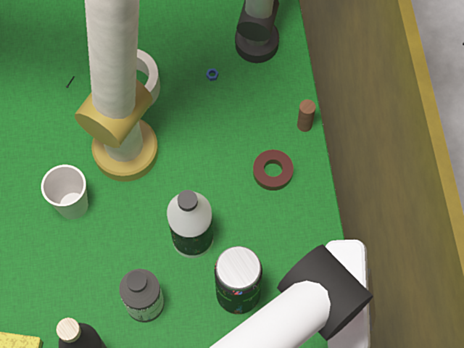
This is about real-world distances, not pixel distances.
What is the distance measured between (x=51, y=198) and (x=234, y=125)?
1.132 ft

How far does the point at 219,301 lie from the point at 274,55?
1.551ft

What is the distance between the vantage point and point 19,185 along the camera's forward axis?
1549 mm

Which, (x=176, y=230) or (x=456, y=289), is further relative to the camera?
(x=176, y=230)

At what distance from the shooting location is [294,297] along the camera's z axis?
3.299 ft

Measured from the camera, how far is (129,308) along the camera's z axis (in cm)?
138.8

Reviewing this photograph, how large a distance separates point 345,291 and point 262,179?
1.722 feet

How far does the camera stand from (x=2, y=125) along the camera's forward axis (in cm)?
159.2

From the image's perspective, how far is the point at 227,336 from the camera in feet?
3.118

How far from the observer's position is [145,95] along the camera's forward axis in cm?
139.6

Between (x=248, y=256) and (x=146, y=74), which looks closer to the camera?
(x=248, y=256)

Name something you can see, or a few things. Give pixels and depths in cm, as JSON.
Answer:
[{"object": "jar", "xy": [238, 280], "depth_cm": 132.7}, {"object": "cup", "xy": [66, 191], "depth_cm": 152.7}]

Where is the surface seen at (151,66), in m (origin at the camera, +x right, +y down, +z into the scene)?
(-0.141, -0.189, 1.581)

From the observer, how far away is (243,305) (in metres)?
1.404

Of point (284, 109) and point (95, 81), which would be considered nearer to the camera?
point (95, 81)

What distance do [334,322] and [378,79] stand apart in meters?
0.665

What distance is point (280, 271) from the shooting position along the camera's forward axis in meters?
1.488

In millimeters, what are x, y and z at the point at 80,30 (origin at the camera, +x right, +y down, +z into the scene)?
(-279, -266, 1666)
